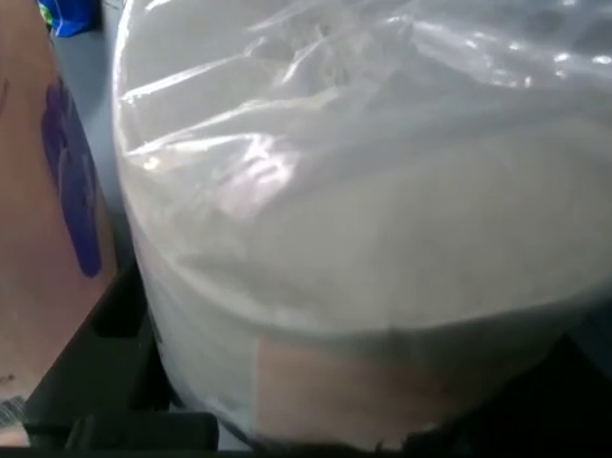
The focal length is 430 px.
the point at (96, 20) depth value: 459 mm
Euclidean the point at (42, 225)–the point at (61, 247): 13 mm
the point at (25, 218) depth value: 122 mm
